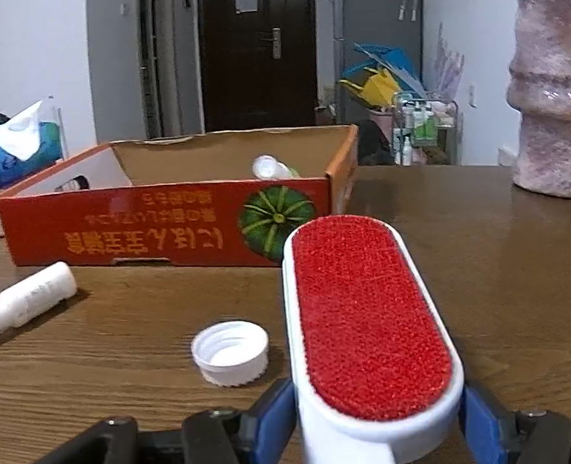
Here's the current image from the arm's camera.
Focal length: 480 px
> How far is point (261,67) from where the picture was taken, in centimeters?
464.3
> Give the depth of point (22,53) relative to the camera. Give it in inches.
100.6
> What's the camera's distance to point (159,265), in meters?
0.395
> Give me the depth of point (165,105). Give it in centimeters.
398.2
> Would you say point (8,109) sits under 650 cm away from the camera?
Yes
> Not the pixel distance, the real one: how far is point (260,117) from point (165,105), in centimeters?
114.3
